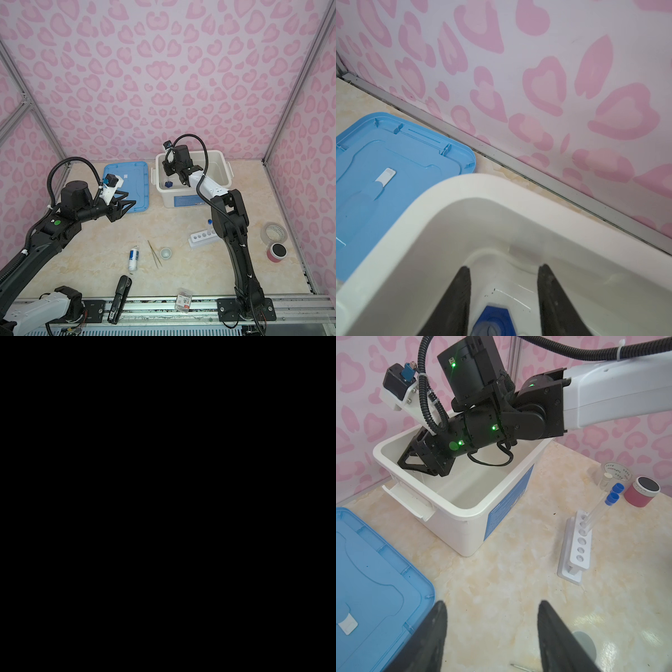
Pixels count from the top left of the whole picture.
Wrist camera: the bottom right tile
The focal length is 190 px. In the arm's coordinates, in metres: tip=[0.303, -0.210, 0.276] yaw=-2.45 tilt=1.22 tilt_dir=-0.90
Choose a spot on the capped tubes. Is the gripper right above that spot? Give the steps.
Capped tubes: at (607, 501)
Spot straight below the gripper: (476, 666)
Error right in the picture ≈ 0.213 m
Error up in the picture ≈ 0.193 m
Picture right, in the arm's axes = (cos(yaw), sin(yaw)) = (cos(-2.45), sin(-2.45)) = (-0.770, -0.638)
Picture up, in the arm's axes = (-sin(yaw), cos(yaw)) = (0.638, -0.770)
Move = error right * picture right + error up * picture up = 0.213 * (-0.770, -0.638) + 0.193 * (0.638, -0.770) = (-0.041, -0.285) m
Target = tip + move = (0.303, -0.210) + (-0.041, -0.285) = (0.262, -0.495) m
Distance to move = sqrt((-0.041)^2 + (-0.285)^2) = 0.288 m
Lined up (within 0.02 m)? 0.288 >= 0.02, so no
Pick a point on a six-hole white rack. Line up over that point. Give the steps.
Six-hole white rack: at (578, 545)
Spot straight below the gripper: (476, 666)
Error right in the picture ≈ 0.199 m
Error up in the picture ≈ 0.174 m
Picture right, in the arm's axes = (cos(yaw), sin(yaw)) = (cos(-2.45), sin(-2.45)) = (-0.770, -0.638)
Picture up, in the arm's axes = (-sin(yaw), cos(yaw)) = (0.638, -0.770)
Move = error right * picture right + error up * picture up = 0.199 * (-0.770, -0.638) + 0.174 * (0.638, -0.770) = (-0.042, -0.261) m
Target = tip + move = (0.303, -0.210) + (-0.042, -0.261) = (0.261, -0.471) m
Distance to move = sqrt((-0.042)^2 + (-0.261)^2) = 0.264 m
Lined up before the move (within 0.02 m)? 0.264 >= 0.02, so no
